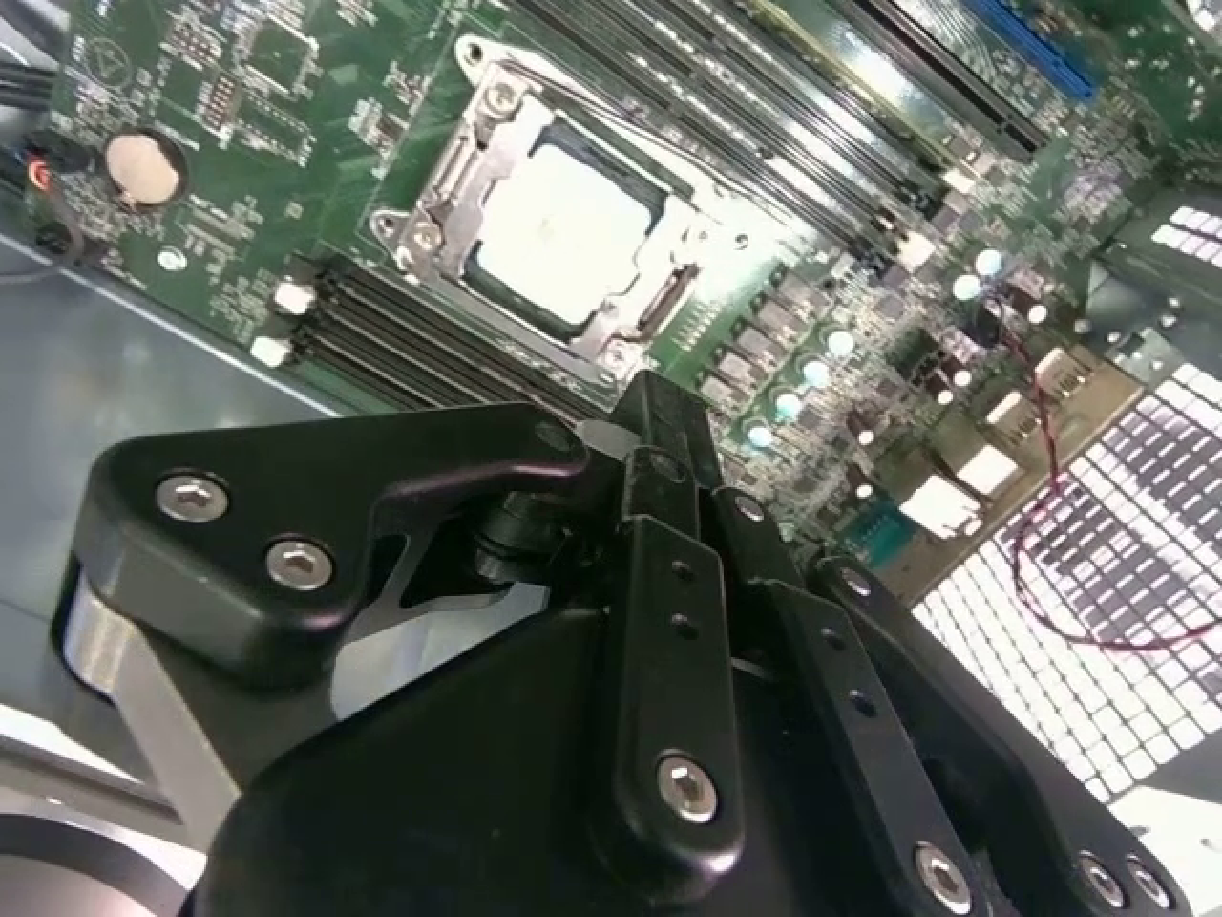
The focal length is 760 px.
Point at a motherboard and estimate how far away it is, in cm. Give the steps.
Location: (825, 211)
Opposite edges: (128, 282), (1085, 282)
Size in the image = 1085 − 128 = 957 px
Real size ≈ 31.1 cm
Depth = focal length × real size / size in the image = 760 × 31.1 / 957 = 24.7 cm
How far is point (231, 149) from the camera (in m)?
0.22
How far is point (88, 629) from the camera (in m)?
0.07
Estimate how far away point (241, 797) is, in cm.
5.6
